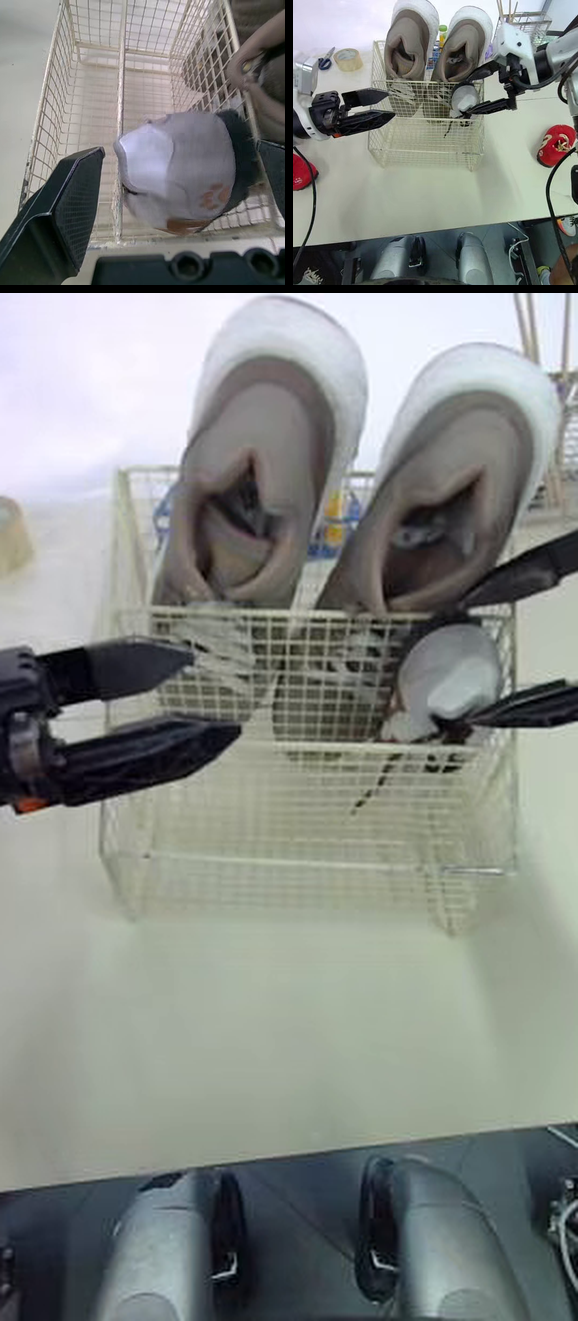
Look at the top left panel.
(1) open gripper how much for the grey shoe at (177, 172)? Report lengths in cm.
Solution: 6.5 centimeters.
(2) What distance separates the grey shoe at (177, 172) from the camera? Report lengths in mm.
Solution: 96 millimeters.
